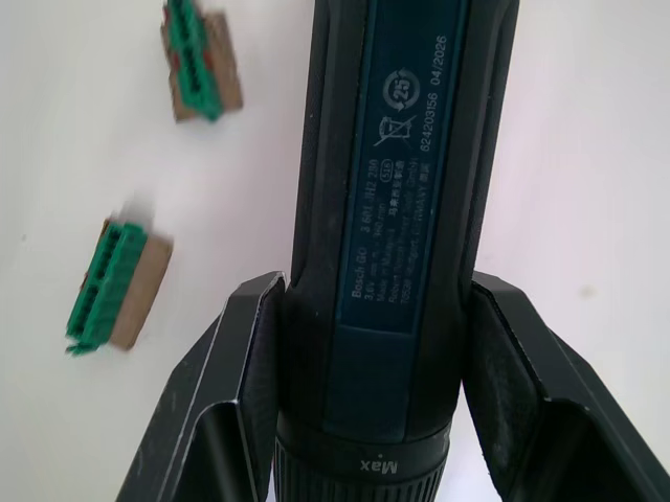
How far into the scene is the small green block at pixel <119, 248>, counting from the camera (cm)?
around 14.7 centimetres
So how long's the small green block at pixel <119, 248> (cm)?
around 5.4 centimetres
